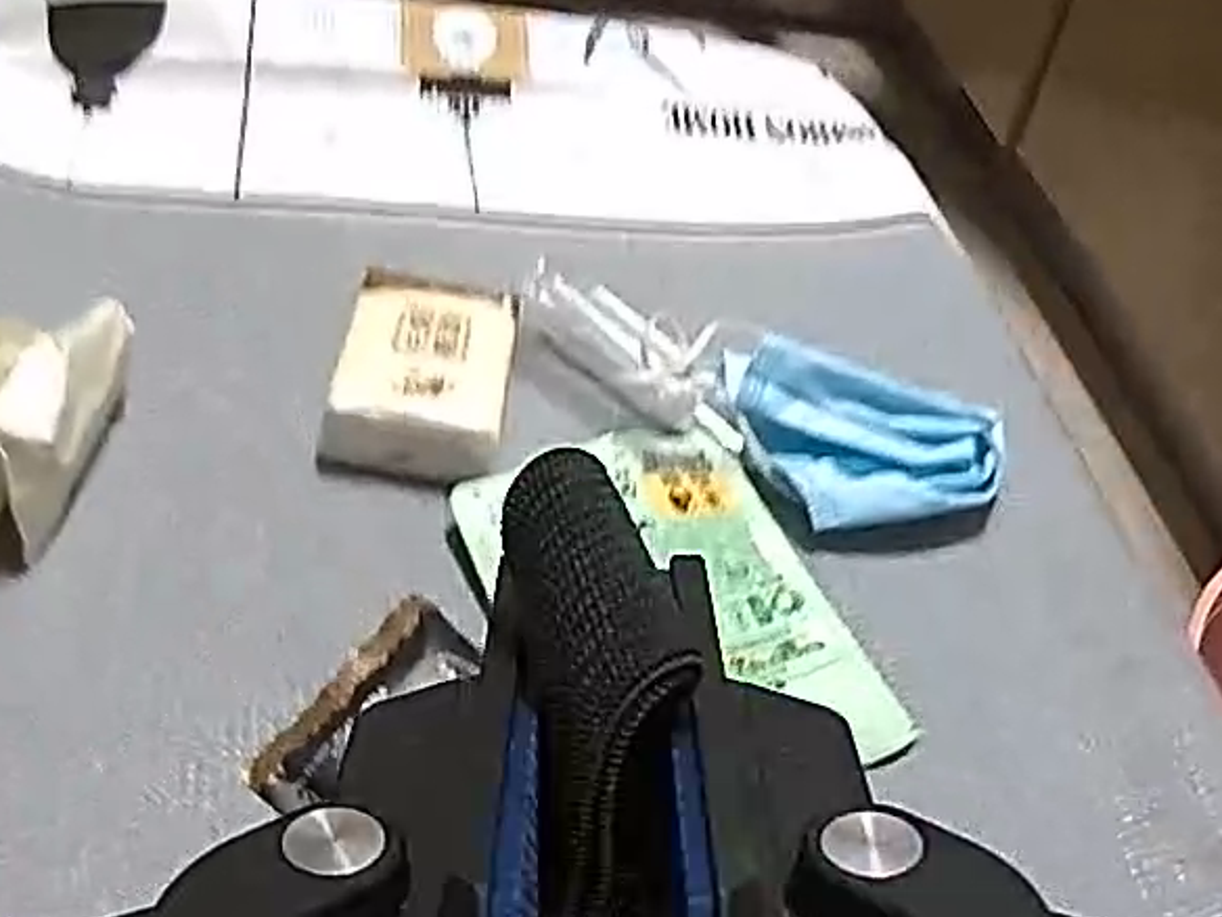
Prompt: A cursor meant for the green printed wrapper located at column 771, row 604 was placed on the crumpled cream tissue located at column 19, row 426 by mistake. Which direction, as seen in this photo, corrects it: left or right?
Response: right

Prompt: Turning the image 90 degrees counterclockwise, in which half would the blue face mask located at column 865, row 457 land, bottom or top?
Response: top

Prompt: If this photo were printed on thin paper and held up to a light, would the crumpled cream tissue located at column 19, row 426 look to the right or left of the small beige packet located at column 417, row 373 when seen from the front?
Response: left

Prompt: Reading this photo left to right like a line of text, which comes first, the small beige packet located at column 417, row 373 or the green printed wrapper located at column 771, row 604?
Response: the small beige packet

